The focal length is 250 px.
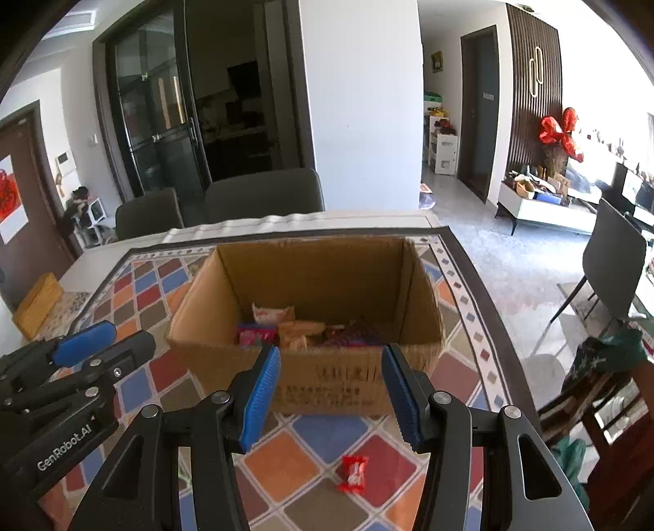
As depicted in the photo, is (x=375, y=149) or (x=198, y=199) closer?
(x=375, y=149)

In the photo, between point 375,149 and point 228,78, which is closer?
point 375,149

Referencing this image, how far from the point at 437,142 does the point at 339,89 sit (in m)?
2.469

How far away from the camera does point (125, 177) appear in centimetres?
134.3

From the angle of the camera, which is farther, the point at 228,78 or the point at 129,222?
the point at 228,78

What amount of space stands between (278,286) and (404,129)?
1.236m

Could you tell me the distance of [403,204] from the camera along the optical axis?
4.684ft

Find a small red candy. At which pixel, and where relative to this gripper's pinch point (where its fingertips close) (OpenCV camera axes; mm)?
(352, 474), offset (22, 162, 73)

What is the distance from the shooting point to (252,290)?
12.99 inches

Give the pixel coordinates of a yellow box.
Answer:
(39, 304)

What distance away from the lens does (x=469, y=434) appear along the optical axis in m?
0.055

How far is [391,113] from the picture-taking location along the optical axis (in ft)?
3.514

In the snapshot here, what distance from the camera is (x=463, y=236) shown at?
6.207 ft

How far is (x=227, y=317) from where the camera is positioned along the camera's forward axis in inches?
12.13

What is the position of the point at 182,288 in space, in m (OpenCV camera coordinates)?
(-0.317, 0.016, 0.474)

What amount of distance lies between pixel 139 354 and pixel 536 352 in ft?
5.320

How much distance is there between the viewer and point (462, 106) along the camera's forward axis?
2.320m

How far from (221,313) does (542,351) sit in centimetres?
158.4

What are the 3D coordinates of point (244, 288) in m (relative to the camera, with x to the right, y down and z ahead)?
(-0.116, 0.010, 0.327)
